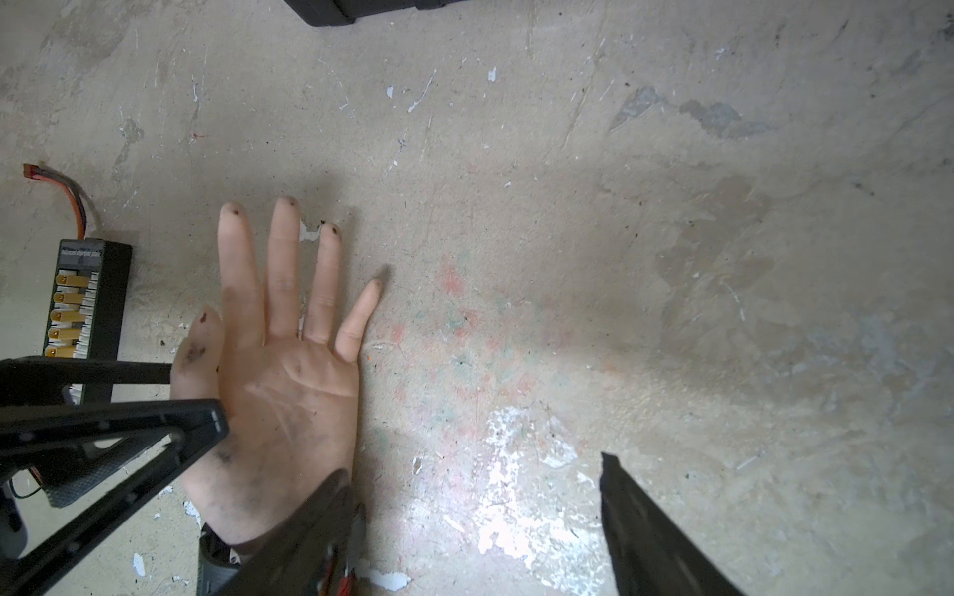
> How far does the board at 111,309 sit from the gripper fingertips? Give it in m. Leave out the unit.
0.364
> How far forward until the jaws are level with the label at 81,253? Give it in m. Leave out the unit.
0.205
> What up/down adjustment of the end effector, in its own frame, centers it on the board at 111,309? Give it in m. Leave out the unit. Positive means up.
-0.048
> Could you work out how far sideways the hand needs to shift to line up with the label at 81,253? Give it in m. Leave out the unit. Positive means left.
+0.338
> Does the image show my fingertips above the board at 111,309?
no
